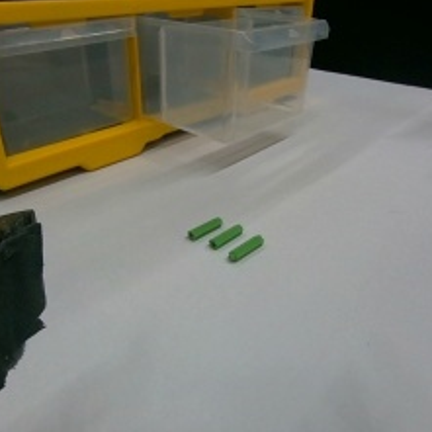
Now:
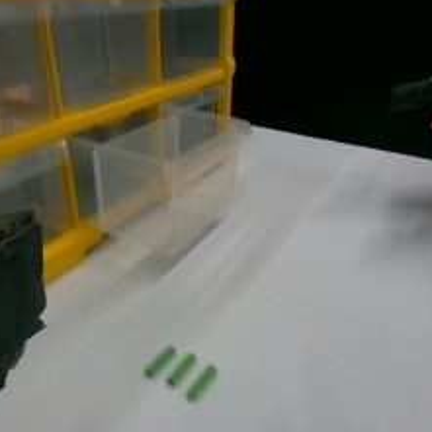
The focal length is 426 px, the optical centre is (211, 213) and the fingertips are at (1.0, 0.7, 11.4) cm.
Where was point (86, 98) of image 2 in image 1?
out of view
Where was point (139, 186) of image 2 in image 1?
[204, 78]
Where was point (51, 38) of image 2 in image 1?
out of view
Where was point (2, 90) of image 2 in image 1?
out of view
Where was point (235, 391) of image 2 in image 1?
[280, 261]
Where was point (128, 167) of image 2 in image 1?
[194, 56]
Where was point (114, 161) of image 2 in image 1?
[180, 45]
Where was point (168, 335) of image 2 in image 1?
[218, 212]
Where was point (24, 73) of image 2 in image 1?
out of view
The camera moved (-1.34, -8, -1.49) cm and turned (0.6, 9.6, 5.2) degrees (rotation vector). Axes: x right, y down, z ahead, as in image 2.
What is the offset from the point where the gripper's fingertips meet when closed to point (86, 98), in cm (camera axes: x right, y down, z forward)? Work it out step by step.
Match in image 1: out of view, so can't triangulate
Estimated depth ~ 33.9 cm
Right of the camera = (x - centre x) * depth / focal length = (86 - 211) * 33.9 / 426 = -9.9 cm
Down from the camera = (y - centre y) * depth / focal length = (98 - 213) * 33.9 / 426 = -9.2 cm
Offset = (right, down, depth) - fingertips = (-9.9, -9.2, 33.9) - (1.0, 0.7, 11.4) = (-10.9, -9.9, 22.5) cm
Between the fingers? no
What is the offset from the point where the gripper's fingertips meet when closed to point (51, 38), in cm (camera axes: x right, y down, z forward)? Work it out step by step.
Match in image 1: out of view, so can't triangulate
Estimated depth ~ 29.4 cm
Right of the camera = (x - centre x) * depth / focal length = (51 - 211) * 29.4 / 426 = -11.0 cm
Down from the camera = (y - centre y) * depth / focal length = (38 - 213) * 29.4 / 426 = -12.1 cm
Offset = (right, down, depth) - fingertips = (-11.0, -12.1, 29.4) - (1.0, 0.7, 11.4) = (-12.0, -12.8, 18.0) cm
Between the fingers? no
